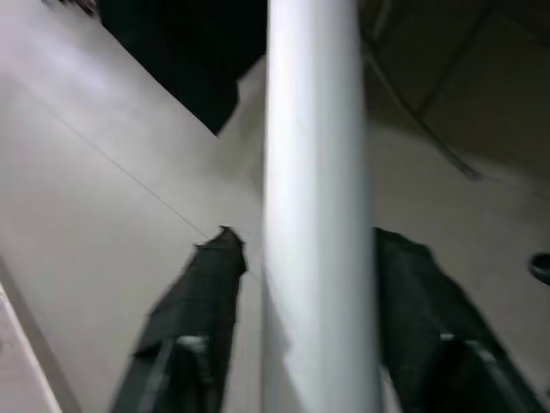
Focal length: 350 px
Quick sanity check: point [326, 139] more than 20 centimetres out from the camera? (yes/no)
No.

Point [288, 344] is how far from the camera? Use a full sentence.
Relative to the camera, point [288, 344] sits at a depth of 3.1 inches.

